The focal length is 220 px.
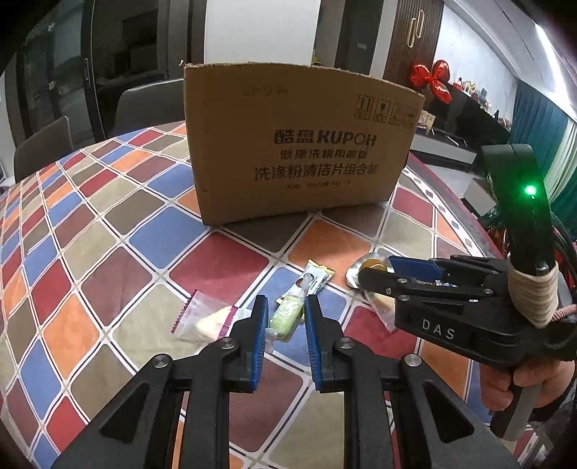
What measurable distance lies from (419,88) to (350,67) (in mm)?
1034

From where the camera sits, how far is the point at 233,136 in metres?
0.147

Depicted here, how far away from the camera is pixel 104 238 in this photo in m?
0.190

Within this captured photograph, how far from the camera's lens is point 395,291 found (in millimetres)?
128

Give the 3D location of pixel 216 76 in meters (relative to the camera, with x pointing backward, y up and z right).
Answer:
(-0.109, 0.110, -0.045)

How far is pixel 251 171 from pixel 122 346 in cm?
18.0

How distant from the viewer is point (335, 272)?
0.195 m

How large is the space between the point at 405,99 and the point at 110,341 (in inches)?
13.28

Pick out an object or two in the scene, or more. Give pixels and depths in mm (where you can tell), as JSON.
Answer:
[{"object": "brown cardboard box", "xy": [299, 144], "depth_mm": 170}, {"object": "green wrapped candy", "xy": [287, 316], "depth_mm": 113}, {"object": "clear-wrapped pale snack", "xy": [209, 321]}]

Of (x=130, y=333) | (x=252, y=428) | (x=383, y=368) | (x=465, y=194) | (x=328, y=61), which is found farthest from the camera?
(x=328, y=61)

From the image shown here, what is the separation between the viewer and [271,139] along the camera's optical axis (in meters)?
0.159

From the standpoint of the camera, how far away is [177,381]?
60 mm

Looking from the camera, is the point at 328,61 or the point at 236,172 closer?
the point at 236,172

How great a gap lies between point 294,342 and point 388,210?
208 mm

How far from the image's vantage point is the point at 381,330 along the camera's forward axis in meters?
0.162

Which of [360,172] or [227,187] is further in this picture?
[360,172]

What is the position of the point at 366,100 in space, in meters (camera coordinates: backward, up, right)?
(-0.151, 0.123, 0.069)

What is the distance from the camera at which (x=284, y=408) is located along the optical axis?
0.118 metres
